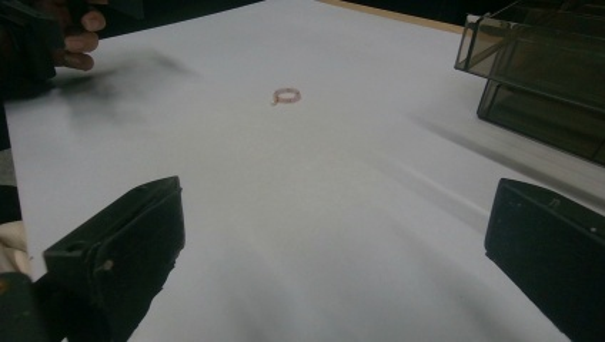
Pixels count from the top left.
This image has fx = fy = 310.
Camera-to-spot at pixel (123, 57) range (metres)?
~0.414 m.

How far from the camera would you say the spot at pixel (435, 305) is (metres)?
~0.145 m.

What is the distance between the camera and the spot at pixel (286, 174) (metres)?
~0.222 m.

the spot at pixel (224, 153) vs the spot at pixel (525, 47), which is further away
The spot at pixel (224, 153).

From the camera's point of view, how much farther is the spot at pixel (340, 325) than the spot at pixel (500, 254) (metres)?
~0.056 m.

